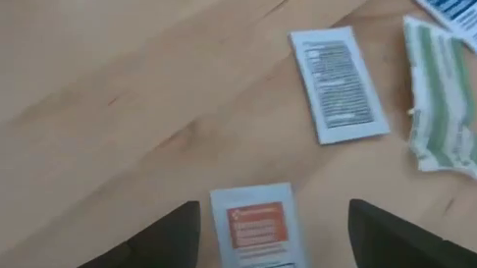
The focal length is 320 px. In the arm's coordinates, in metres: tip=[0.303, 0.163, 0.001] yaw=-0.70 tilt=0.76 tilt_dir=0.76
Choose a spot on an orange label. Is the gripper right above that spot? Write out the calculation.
Orange label: pixel (256, 220)
Spot straight below the gripper: (270, 219)
Error right in the image ~ -0.006 m
Error up in the image ~ -0.001 m
Image right, in the arm's axes = (cos(yaw), sin(yaw)) = (cos(-0.70), sin(-0.70)) = (0.765, -0.644)
Image up, in the arm's axes = (-sin(yaw), cos(yaw)) = (0.644, 0.765)
Move = error right * image right + error up * image up = -0.006 * (0.765, -0.644) + (-0.001) * (0.644, 0.765) = (-0.005, 0.003) m
Target = tip + move = (0.303, 0.163) + (-0.005, 0.003) = (0.298, 0.166) m
Distance to move = sqrt((-0.005)**2 + 0.003**2) = 0.006 m
Lined up (within 0.02 m)? 0.006 < 0.02, so yes
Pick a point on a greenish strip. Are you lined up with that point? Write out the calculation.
Greenish strip: pixel (438, 98)
Spot straight below the gripper: (270, 219)
Error right in the image ~ 0.079 m
Error up in the image ~ 0.057 m
Image right, in the arm's axes = (cos(yaw), sin(yaw)) = (cos(-0.70), sin(-0.70)) = (0.765, -0.644)
Image up, in the arm's axes = (-sin(yaw), cos(yaw)) = (0.644, 0.765)
Move = error right * image right + error up * image up = 0.079 * (0.765, -0.644) + 0.057 * (0.644, 0.765) = (0.097, -0.007) m
Target = tip + move = (0.303, 0.163) + (0.097, -0.007) = (0.400, 0.156) m
Distance to move = sqrt(0.097**2 + (-0.007)**2) = 0.097 m
Lined up (within 0.02 m)? 0.097 >= 0.02, so no
